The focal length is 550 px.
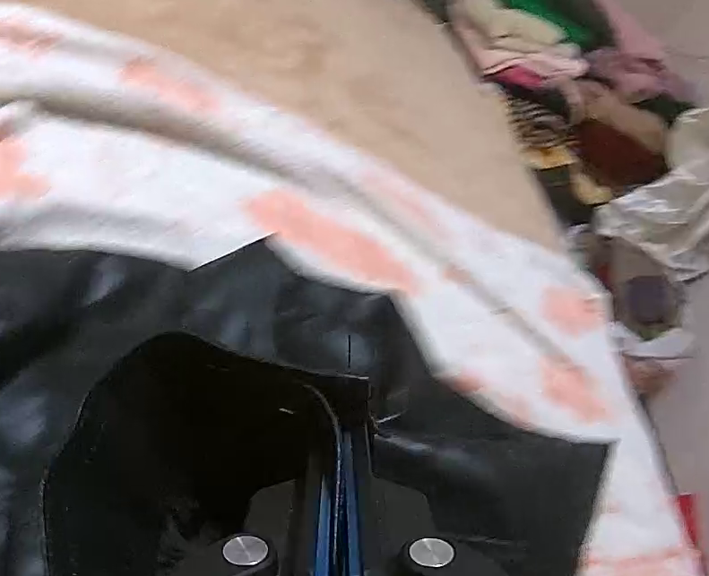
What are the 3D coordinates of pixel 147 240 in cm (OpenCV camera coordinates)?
(-13.5, -3.2, 34.4)

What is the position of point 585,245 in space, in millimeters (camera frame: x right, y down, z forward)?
(747, -144, 1678)

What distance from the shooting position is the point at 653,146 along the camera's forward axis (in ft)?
5.69

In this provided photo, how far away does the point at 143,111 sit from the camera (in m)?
0.40

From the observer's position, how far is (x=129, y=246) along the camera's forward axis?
0.33 metres

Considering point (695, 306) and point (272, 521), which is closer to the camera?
point (272, 521)

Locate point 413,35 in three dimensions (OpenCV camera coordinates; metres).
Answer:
(0.154, -0.648, 1.309)

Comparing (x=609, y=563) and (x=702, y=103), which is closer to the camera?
(x=609, y=563)

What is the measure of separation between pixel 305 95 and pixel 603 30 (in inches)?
54.51

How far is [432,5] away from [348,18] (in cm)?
91.9

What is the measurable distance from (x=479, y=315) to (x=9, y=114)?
18.60 inches

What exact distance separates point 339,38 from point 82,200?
2.351 feet

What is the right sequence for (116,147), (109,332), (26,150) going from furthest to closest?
(116,147) > (26,150) > (109,332)

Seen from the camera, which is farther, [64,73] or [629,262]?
[629,262]

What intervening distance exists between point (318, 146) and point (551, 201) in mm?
1363

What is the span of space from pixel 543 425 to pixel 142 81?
0.49 metres

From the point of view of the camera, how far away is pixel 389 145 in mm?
723

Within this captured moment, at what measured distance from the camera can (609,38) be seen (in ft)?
5.07

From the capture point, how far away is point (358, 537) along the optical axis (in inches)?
3.25

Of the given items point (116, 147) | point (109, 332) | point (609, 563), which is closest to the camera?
point (109, 332)

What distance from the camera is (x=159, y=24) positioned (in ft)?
1.81

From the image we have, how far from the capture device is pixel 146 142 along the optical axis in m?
0.40

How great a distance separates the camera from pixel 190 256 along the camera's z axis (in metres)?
0.36
